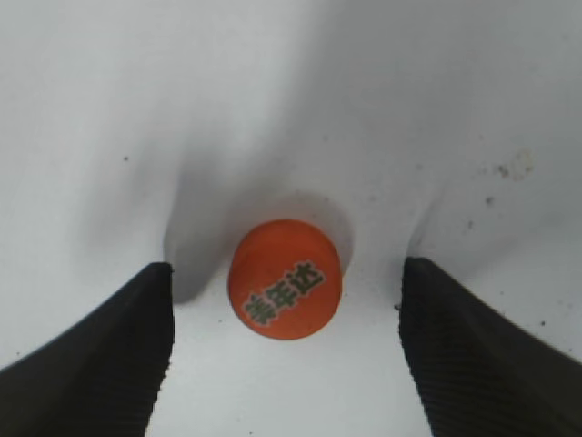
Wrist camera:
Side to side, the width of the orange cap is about 2.7 centimeters.
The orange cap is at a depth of 10.4 centimeters.
